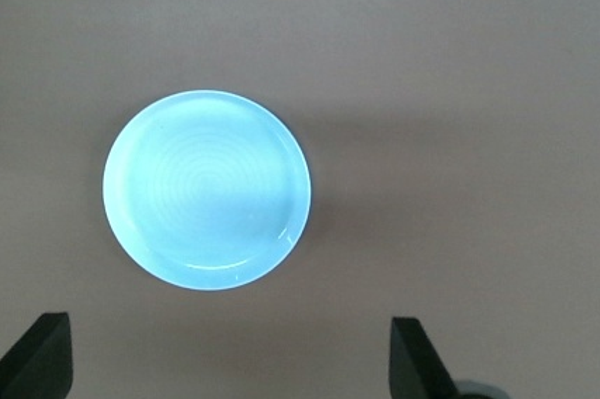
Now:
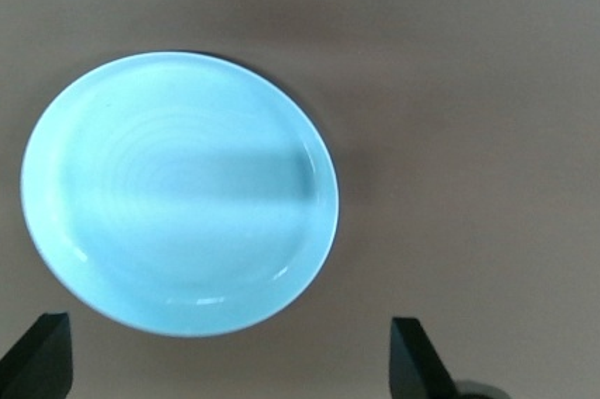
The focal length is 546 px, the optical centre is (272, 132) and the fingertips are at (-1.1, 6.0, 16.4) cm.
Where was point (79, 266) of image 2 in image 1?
[134, 238]
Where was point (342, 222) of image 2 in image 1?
[314, 209]
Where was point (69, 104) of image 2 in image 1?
[137, 125]
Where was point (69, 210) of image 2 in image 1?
[130, 199]
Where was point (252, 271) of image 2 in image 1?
[252, 245]
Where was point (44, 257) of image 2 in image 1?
[112, 230]
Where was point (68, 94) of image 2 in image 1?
[137, 119]
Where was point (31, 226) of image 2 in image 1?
[106, 208]
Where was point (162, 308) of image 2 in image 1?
[189, 271]
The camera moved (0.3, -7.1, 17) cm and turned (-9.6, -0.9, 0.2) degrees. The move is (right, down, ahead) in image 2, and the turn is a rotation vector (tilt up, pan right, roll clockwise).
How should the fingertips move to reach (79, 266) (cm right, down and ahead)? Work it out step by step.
Same point in image 1: (134, 238)
Lens distortion: small
Without the rotation = (134, 238) rotated by (9.6, 0.9, -0.2) degrees = (146, 145)
Disparity in y = 145 - 266 = -121 px
Pixels from centre = 145 - 132 = 13 px
Depth = (focal length * move down - pixels from centre * move ahead) / disparity = (546 * (-7.1) - 13 * 17) / (-121) = (-3876.6 - 221) / (-121) = -4097.6 / (-121) = 33.9 cm
Right of the camera = (x - centre x) * depth / focal length = (79 - 272) * 33.9 / 546 = -12.0 cm
Down from the camera = (y - centre y) * depth / focal length = (266 - 132) * 33.9 / 546 = 8.3 cm
Offset = (right, down, depth) - fingertips = (-12.0, 8.3, 33.9) - (-1.1, 6.0, 16.4) = (-10.9, 2.3, 17.5) cm
Between the fingers? no
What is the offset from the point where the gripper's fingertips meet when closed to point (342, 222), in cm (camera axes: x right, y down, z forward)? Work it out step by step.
Same point in image 1: (314, 209)
Lens distortion: small
Without the rotation = (314, 209) rotated by (9.6, 0.9, -0.2) degrees = (322, 117)
Disparity in y = 117 - 222 = -105 px
Pixels from centre = 117 - 132 = -15 px
Depth = (focal length * move down - pixels from centre * move ahead) / disparity = (546 * (-7.1) - (-15) * 17) / (-105) = (-3876.6 - (-255)) / (-105) = -3621.6 / (-105) = 34.5 cm
Right of the camera = (x - centre x) * depth / focal length = (342 - 272) * 34.5 / 546 = 4.4 cm
Down from the camera = (y - centre y) * depth / focal length = (222 - 132) * 34.5 / 546 = 5.7 cm
Offset = (right, down, depth) - fingertips = (4.4, 5.7, 34.5) - (-1.1, 6.0, 16.4) = (5.5, -0.3, 18.1) cm
Between the fingers? no
